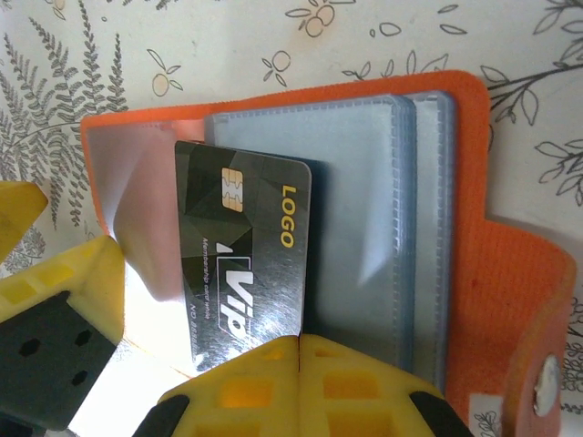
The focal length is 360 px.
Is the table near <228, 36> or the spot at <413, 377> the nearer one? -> The spot at <413, 377>
